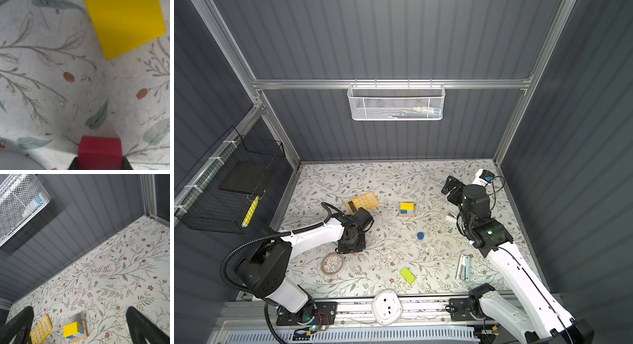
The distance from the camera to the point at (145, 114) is 8.3 centimetres.
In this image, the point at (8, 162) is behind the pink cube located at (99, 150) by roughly 2.5 centimetres.
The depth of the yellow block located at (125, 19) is 5.8 centimetres.
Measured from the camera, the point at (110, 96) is 8.5 centimetres away.
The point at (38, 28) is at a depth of 8.2 centimetres.
